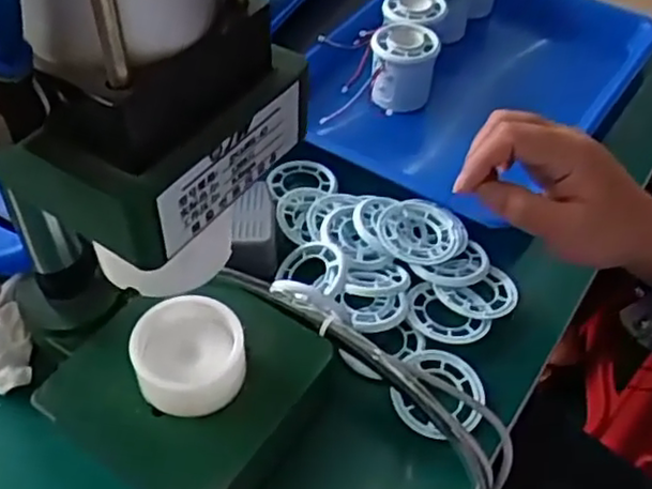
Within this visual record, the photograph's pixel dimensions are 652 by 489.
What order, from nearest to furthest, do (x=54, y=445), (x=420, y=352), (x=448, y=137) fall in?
(x=54, y=445) < (x=420, y=352) < (x=448, y=137)

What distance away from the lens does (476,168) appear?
413mm

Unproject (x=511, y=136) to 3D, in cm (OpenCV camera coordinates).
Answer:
(10.1, -5.9, 40.3)

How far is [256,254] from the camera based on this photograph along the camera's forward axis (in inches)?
19.52

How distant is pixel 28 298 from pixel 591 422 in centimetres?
103.7

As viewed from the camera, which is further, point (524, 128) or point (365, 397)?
point (365, 397)

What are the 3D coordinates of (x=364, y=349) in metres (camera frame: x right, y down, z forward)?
(0.023, 0.064, 0.439)

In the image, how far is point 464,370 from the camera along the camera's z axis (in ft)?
1.519

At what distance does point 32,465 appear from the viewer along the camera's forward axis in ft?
1.366

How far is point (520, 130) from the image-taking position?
40.6cm

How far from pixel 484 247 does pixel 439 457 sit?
0.540 ft

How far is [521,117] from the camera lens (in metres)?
0.425

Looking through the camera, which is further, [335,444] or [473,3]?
[473,3]

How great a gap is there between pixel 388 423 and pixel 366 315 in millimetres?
71

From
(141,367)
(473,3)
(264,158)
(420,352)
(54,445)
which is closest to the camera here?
(264,158)

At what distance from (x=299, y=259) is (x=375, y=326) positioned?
7.9cm

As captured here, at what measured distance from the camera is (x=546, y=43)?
0.777 metres

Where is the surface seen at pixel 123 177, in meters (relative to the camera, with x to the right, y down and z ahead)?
(-0.065, -0.022, 0.228)

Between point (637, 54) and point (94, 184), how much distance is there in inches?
25.30

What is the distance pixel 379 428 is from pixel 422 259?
0.397 feet

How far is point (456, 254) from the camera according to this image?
526 millimetres

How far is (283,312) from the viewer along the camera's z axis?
445 mm

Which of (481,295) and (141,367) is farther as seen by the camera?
(481,295)
